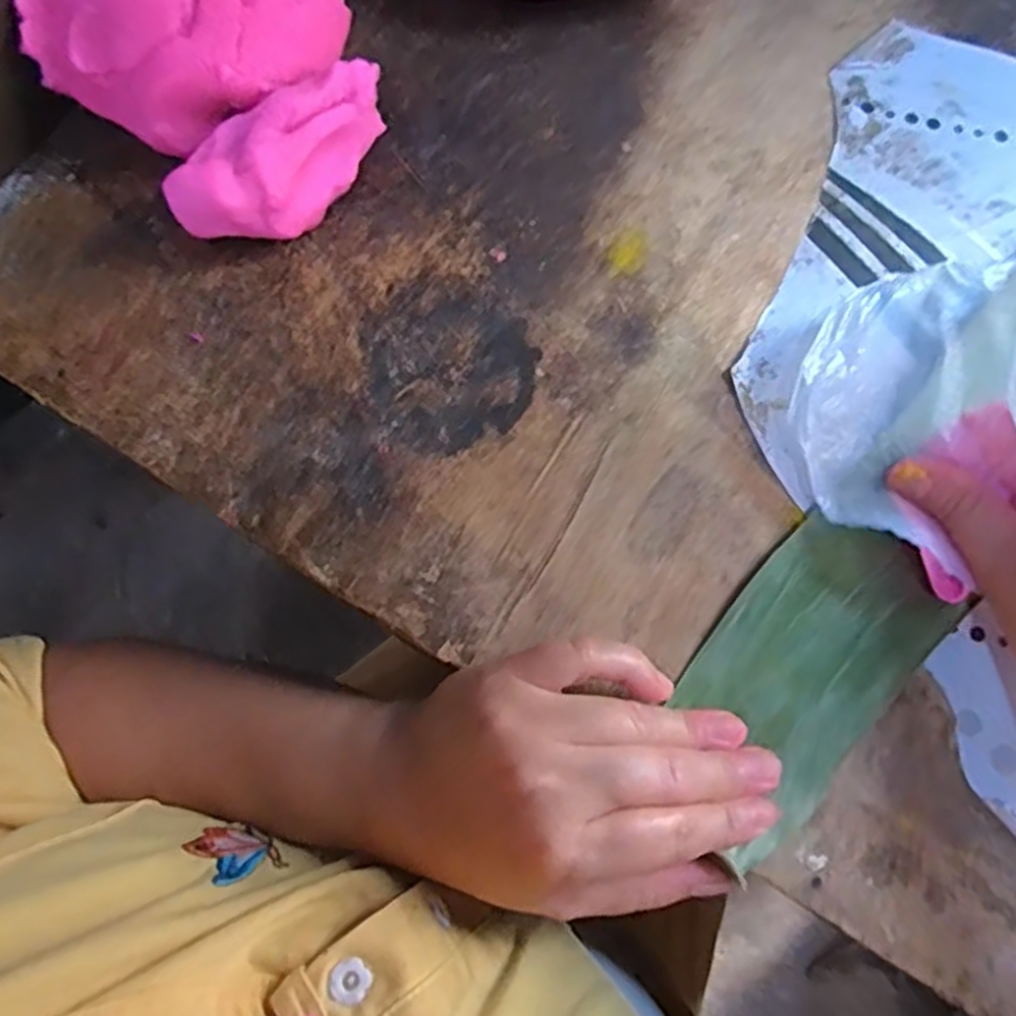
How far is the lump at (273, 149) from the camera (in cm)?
29.4
